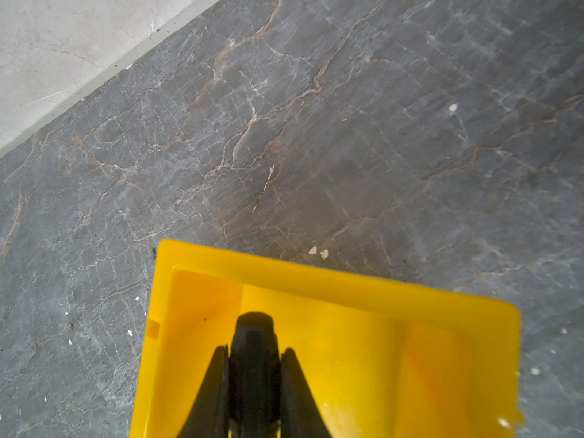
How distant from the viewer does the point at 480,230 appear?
14.6 centimetres

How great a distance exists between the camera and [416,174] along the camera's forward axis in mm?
156

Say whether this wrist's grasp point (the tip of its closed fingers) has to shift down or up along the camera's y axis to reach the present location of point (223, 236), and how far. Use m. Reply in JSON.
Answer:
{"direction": "up", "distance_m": 0.038}

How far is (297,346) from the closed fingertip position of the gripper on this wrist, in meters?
0.07

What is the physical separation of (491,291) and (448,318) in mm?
86

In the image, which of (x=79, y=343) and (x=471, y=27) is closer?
(x=471, y=27)

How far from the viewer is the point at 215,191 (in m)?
0.18

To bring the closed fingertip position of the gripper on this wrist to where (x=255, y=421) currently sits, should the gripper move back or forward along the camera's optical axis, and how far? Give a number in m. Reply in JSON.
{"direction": "back", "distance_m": 0.034}

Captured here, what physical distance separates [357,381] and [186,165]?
182mm

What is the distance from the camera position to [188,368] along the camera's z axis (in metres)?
0.11

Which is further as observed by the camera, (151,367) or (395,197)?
(395,197)

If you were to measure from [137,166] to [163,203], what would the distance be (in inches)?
1.77

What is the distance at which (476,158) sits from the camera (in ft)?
0.49

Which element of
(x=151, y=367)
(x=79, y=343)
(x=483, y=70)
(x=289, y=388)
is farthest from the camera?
(x=79, y=343)

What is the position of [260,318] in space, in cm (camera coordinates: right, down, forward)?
(-1.1, 3.2, 8.3)

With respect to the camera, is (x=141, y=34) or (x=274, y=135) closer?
(x=274, y=135)

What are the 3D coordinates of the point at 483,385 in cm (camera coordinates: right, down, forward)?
(5.2, 4.3, 7.6)

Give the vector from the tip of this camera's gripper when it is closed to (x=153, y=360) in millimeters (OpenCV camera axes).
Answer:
(-45, 6, 4)

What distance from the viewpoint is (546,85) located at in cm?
14.8

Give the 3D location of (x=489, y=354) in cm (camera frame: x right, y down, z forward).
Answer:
(5.4, 3.5, 7.6)

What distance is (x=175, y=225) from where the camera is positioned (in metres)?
0.19

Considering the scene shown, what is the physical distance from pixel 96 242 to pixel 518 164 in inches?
11.98

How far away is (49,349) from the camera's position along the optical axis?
0.20 meters

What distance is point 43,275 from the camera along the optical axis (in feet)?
0.70

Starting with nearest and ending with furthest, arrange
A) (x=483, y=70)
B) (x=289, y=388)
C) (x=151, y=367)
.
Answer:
(x=289, y=388) < (x=151, y=367) < (x=483, y=70)

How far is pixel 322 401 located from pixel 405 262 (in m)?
0.09

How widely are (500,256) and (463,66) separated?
0.10 m
